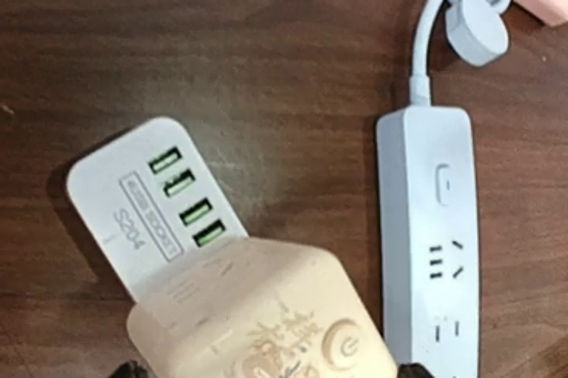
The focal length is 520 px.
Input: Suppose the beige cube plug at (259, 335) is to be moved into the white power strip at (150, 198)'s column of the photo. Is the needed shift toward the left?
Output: yes
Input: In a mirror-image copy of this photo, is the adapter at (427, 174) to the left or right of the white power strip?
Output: left
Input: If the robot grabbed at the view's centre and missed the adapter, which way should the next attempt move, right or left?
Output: right
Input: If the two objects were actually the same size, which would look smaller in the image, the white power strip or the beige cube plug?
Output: the white power strip
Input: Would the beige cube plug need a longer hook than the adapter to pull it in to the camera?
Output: no
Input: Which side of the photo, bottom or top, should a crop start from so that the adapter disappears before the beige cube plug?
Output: top
